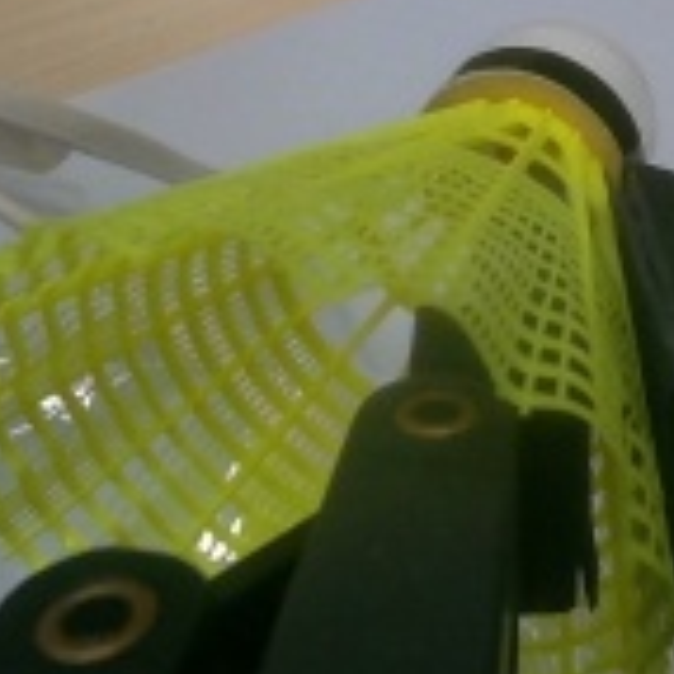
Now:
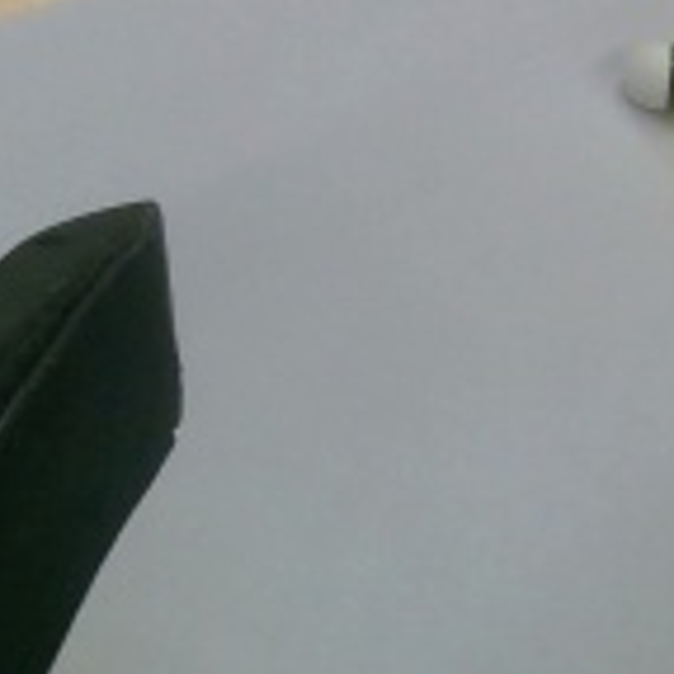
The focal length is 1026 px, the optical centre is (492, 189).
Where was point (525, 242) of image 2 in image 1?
out of view
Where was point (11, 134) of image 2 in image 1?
[414, 76]
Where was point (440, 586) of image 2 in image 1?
out of view
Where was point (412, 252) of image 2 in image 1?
out of view
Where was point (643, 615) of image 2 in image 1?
out of view
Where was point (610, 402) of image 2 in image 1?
out of view
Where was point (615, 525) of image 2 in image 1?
out of view
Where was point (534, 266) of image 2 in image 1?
out of view
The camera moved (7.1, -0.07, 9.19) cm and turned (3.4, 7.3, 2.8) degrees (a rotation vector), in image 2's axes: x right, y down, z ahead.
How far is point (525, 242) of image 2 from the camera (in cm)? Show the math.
Same point in image 1: out of view, so can't triangulate
Depth by eye ≈ 36.7 cm
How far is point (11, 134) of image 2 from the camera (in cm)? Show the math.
Same point in image 1: (414, 76)
Lens distortion: small
Without the rotation = (414, 76) rotated by (-3.4, -7.3, -2.8) degrees = (277, 143)
Disparity in x = 277 − 11 = 266 px
Pixels from centre = 277 − 492 = -215 px
Depth = (focal length × move right − pixels from centre × move ahead) / disparity = (1026 × 7.1 − (-215) × 9.19) / 266 = (7284.6 − (-1975.85)) / 266 = 9260.45 / 266 = 34.8 cm
